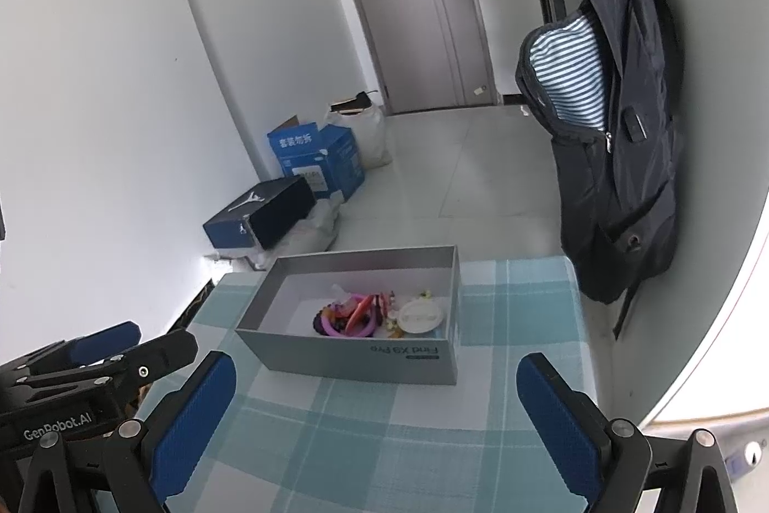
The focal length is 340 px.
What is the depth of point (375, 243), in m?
1.189
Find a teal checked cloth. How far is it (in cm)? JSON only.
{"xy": [368, 453], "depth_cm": 22.4}
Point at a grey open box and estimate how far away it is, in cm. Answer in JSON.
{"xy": [357, 358], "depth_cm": 25.1}
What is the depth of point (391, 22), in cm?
199.9
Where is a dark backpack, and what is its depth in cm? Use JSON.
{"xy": [617, 148], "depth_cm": 30.3}
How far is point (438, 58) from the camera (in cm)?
207.3
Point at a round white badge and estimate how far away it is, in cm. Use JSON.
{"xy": [421, 314], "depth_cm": 30.0}
